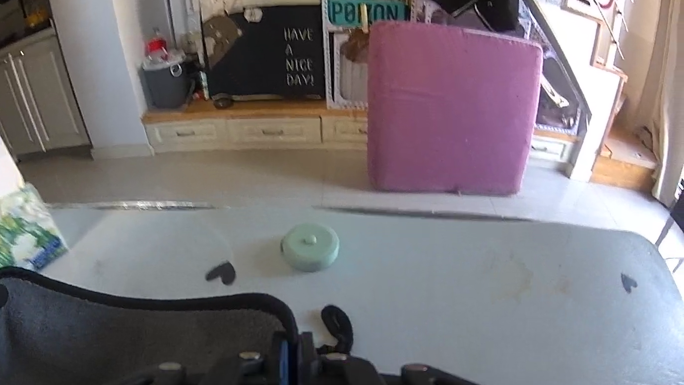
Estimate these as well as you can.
Q: How far from the small green round lid located at (310, 248) is the tissue box located at (15, 232)? Answer in cm. Return JSON.
A: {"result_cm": 30.3}
Q: Check whether the small green round lid measures more than 7 cm from side to side. Return JSON.
A: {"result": false}
Q: I'd like the distance from the camera to the tissue box. Answer in cm. Return JSON.
A: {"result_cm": 30.0}
Q: Where along the depth axis is the small green round lid, counting from the camera? Answer in cm. Return JSON.
A: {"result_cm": 32.7}
